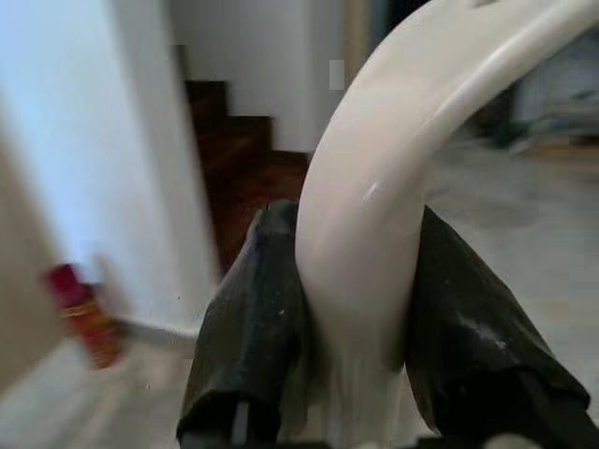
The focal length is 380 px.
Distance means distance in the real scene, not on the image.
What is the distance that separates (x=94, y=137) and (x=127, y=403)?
2.067 ft

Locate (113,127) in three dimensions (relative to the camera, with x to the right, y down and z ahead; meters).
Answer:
(-0.383, -0.185, 0.778)

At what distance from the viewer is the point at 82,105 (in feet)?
2.547

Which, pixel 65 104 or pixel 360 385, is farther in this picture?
pixel 65 104

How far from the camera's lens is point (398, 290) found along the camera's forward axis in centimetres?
6.1

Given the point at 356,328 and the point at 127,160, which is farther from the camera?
the point at 127,160

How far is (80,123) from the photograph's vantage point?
79.5 centimetres

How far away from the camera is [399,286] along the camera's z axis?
0.061 meters

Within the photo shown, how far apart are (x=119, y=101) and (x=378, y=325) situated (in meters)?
0.820

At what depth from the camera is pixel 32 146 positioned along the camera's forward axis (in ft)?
2.832

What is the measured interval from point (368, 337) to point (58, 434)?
1.073m

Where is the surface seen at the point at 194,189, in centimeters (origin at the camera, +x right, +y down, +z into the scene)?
(-25.4, -6.8, 91.0)

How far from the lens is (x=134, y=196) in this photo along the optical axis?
32.89 inches

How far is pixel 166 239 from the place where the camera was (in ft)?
2.820

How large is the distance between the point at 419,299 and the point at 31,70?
0.962m

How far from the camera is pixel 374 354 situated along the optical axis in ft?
0.219

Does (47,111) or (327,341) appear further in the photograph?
(47,111)
